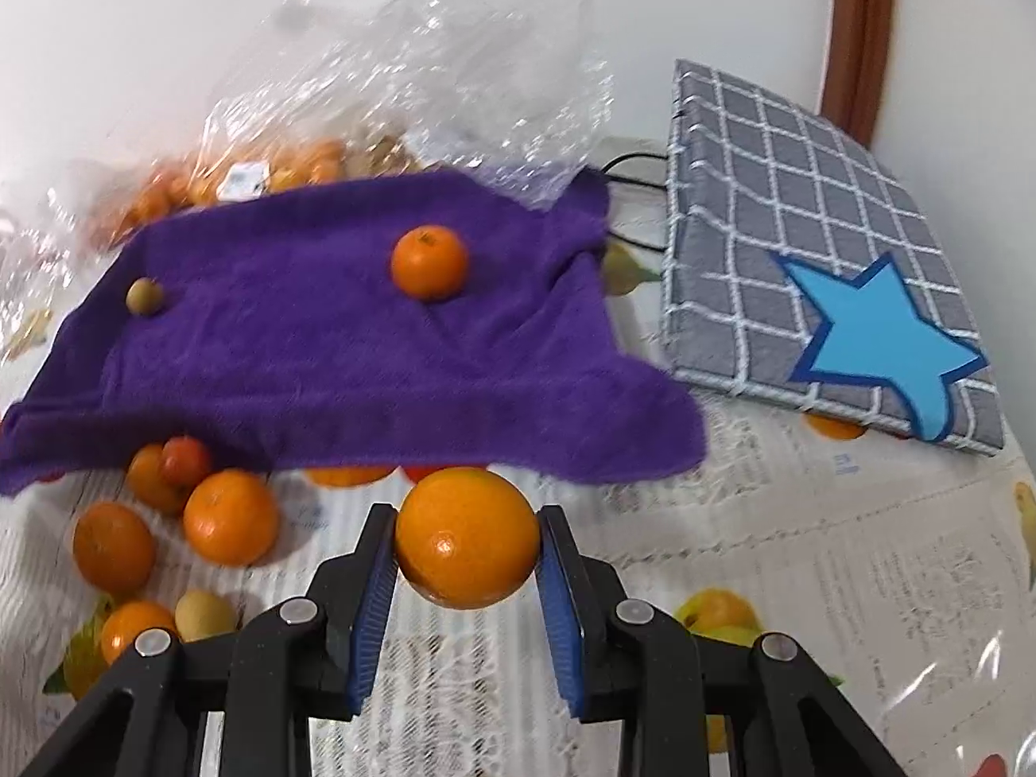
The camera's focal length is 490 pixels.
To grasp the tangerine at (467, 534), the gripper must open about 0.03 m.
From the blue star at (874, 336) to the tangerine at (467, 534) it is 0.26 m.
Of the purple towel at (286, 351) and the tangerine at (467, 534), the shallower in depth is the tangerine.
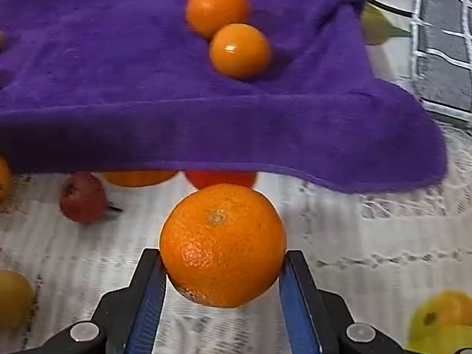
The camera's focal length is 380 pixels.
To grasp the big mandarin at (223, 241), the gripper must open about 0.04 m.
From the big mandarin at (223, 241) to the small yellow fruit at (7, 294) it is 0.10 m.
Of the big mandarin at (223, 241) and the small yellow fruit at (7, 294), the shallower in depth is the big mandarin.
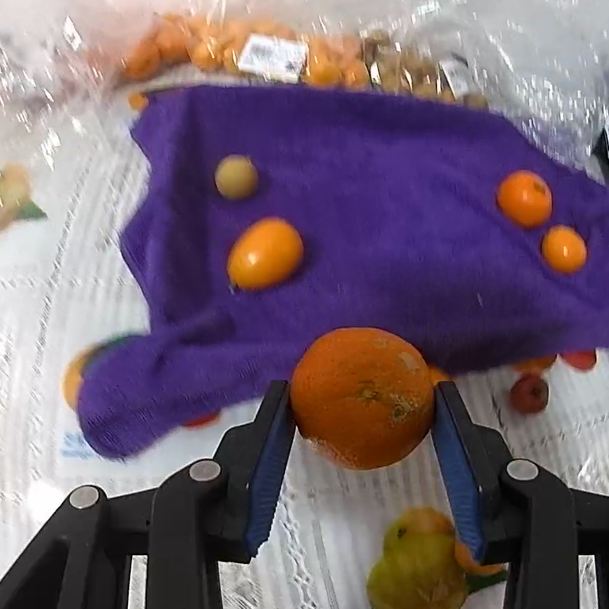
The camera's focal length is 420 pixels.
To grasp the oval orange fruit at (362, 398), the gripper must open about 0.04 m.
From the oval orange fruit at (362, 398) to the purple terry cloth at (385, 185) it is 0.22 m.
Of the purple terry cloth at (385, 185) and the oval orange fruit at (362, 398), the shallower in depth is the oval orange fruit.
